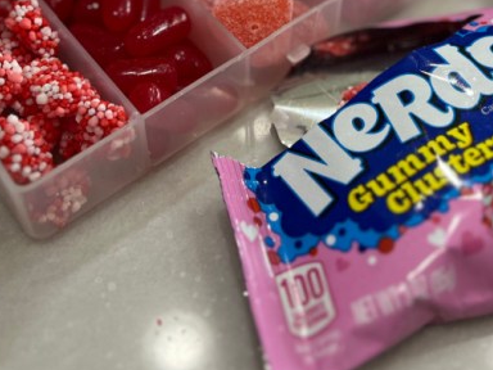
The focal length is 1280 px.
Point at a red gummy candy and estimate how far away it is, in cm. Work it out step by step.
Pixel: (256, 13)
Opposite edges: (220, 21), (292, 4)
Size in the image = √((292 − 220)² + (21 − 4)²) = 74 px
Real size ≈ 2.0 cm
Depth = focal length × real size ÷ size in the image = 1280 × 2.0 ÷ 74 = 34.6 cm
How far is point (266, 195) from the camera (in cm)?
32.4
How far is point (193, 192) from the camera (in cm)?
34.0
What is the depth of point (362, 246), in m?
0.309
